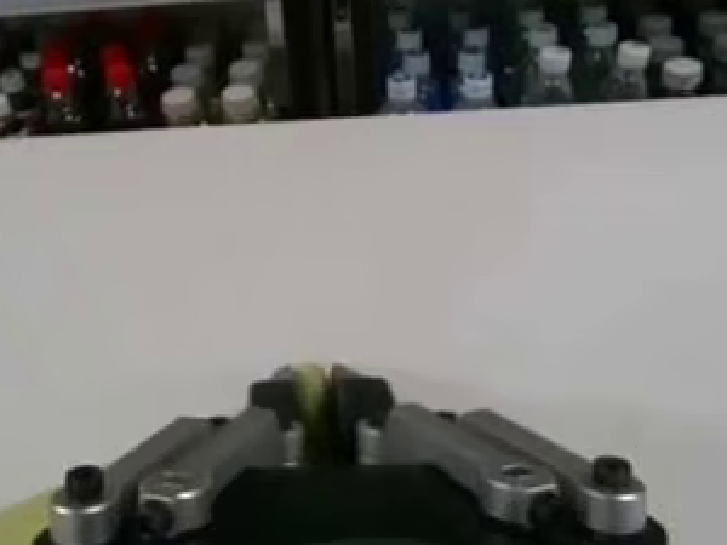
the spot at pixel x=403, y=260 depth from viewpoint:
276 millimetres
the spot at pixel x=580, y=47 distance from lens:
911 millimetres
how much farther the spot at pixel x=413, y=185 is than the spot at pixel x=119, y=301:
45 millimetres
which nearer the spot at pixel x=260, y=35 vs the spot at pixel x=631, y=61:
the spot at pixel x=631, y=61
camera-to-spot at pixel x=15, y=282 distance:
276 millimetres
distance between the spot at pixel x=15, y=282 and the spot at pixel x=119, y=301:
42 millimetres
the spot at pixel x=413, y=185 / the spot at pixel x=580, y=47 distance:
676 millimetres
